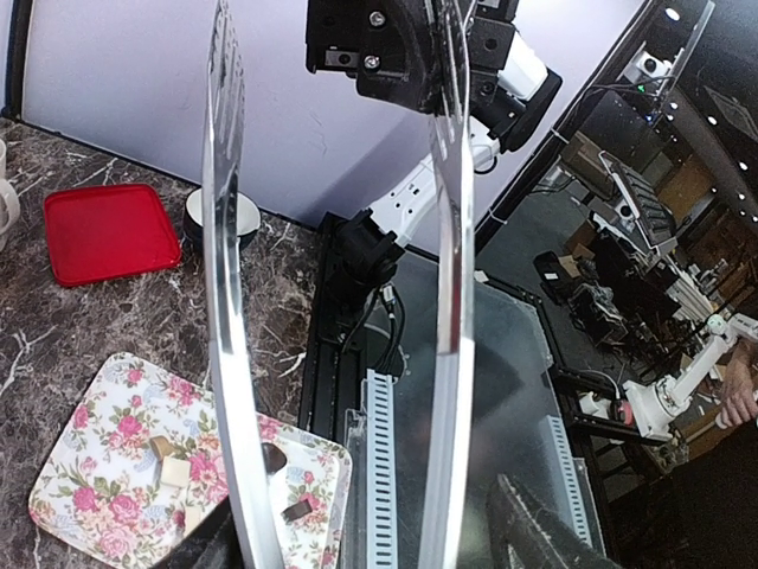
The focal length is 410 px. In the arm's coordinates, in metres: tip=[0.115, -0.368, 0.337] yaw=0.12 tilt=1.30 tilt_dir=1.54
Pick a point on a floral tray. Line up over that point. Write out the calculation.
Floral tray: at (98, 498)
Going straight down, the gripper lands at: (378, 501)
Error right in the picture ≈ -0.122 m
Error up in the picture ≈ 0.050 m
Picture right, in the arm's axes = (cos(yaw), sin(yaw)) = (cos(0.12), sin(0.12)) = (0.993, 0.120)
Picture up, in the arm's axes = (-sin(yaw), cos(yaw)) = (-0.120, 0.993)
Move = error right × picture right + error up × picture up = -0.122 × (0.993, 0.120) + 0.050 × (-0.120, 0.993) = (-0.127, 0.035) m
Goal = tip + move = (0.115, -0.368) + (-0.127, 0.035) = (-0.012, -0.333) m
Length of the move = √((-0.127)² + 0.035²) = 0.132 m
Lined up before the move (within 0.02 m)? 0.132 ≥ 0.02, so no
